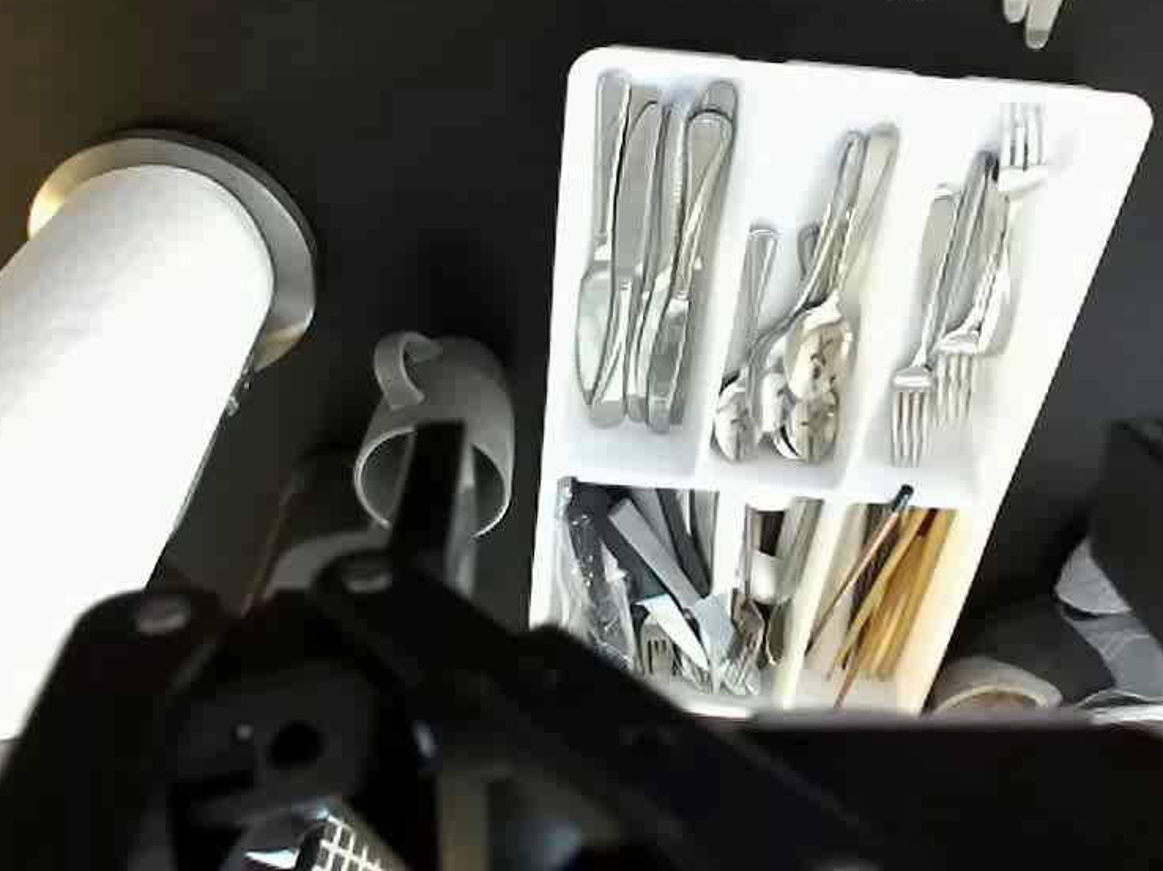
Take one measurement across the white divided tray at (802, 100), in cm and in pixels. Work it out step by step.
Actual span ≈ 28.9 cm
Opposite edges: (550, 359), (1040, 403)
Span in the image = √((1040 - 550)² + (403 - 359)²) = 492 px
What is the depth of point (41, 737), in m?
0.09
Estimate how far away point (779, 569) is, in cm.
79.6
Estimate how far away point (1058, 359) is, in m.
0.71
